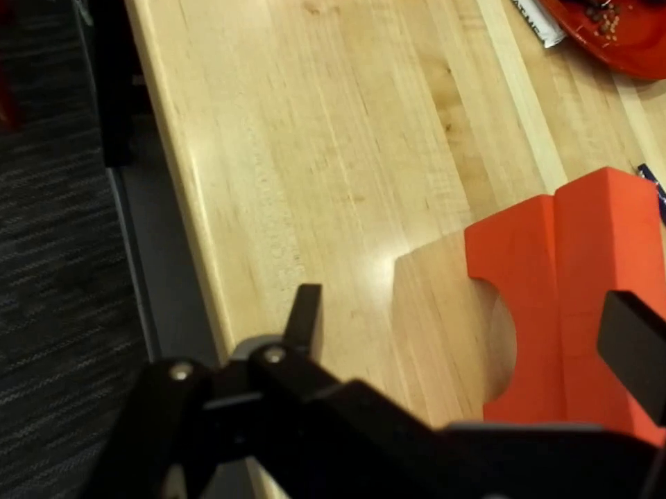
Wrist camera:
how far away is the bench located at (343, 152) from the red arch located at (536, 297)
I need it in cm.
around 15.2 centimetres
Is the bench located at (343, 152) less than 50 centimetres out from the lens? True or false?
true
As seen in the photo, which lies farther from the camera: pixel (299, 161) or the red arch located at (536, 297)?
pixel (299, 161)
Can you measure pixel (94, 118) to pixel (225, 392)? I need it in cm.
around 140.3 centimetres
